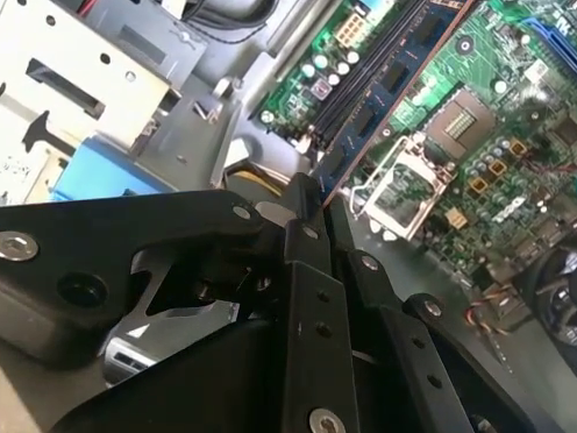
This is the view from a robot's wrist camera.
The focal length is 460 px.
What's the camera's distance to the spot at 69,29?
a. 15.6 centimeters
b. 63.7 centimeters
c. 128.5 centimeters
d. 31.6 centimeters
a
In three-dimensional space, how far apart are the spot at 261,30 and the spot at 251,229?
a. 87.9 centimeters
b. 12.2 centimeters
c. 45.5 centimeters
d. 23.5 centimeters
d
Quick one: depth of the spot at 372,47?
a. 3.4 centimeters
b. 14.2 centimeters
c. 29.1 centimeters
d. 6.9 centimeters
c
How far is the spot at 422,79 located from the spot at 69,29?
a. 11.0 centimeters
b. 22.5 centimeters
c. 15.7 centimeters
b
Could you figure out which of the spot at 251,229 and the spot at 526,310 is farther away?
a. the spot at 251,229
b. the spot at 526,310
b
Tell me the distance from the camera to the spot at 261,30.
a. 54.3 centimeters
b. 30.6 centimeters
b
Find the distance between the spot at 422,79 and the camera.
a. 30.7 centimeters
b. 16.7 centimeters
a
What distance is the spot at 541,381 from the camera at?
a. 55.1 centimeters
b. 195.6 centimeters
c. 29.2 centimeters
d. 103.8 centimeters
c
